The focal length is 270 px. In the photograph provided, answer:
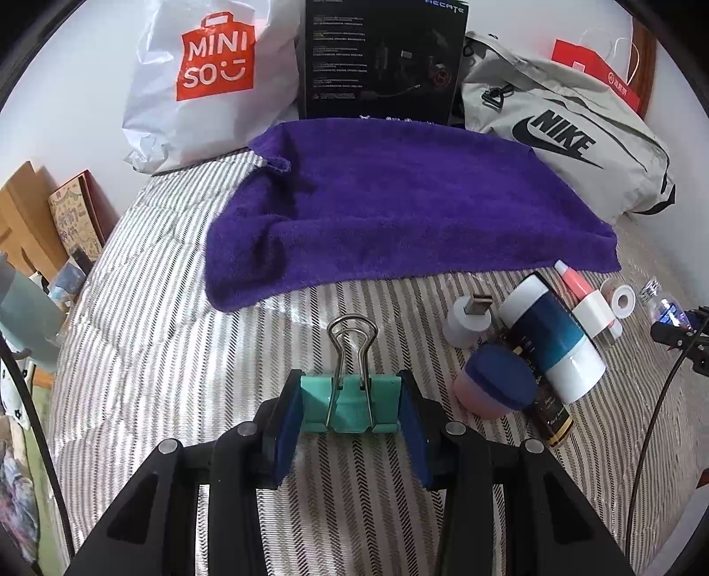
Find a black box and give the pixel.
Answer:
[380, 58]

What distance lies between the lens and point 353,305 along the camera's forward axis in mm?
159

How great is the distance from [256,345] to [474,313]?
0.387 ft

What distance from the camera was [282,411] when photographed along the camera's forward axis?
8.3 centimetres

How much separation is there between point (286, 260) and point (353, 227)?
43 mm

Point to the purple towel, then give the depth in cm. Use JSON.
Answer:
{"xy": [399, 208], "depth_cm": 20.8}

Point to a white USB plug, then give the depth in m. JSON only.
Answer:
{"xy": [469, 319], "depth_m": 0.130}

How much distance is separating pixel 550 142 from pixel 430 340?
34.8 centimetres

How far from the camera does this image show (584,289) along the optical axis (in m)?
0.163

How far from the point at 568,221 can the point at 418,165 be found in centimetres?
18.7

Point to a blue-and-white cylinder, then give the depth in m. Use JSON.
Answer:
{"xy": [553, 336], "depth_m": 0.118}

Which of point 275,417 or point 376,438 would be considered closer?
point 275,417

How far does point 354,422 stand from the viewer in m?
0.107

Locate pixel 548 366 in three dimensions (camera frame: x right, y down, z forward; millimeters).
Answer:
(110, 33, 120)

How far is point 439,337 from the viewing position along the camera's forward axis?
5.88 inches

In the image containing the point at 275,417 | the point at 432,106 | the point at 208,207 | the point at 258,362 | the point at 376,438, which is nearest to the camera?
the point at 275,417

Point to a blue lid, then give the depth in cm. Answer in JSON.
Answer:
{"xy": [496, 383], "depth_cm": 9.9}

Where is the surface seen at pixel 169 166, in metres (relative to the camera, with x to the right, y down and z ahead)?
(-0.229, -0.178, 0.254)

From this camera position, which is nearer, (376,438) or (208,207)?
(376,438)

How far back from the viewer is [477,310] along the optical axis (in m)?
0.129

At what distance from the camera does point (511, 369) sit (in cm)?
10.2

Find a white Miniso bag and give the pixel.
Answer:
(208, 75)

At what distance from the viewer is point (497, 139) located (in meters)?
0.275
